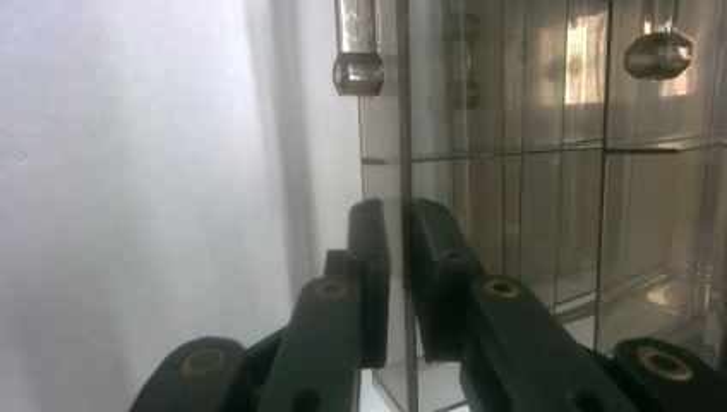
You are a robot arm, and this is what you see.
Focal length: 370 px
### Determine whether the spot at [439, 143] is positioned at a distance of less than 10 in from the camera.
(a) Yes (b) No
(a)

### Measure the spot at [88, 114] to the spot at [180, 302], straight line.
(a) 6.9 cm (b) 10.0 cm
(a)

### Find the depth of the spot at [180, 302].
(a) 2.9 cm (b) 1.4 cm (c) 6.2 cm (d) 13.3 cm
(d)

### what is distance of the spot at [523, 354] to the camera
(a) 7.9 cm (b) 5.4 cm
(b)

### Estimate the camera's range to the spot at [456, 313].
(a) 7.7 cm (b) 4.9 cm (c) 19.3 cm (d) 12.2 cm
(a)

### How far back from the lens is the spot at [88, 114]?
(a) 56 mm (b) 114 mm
(b)

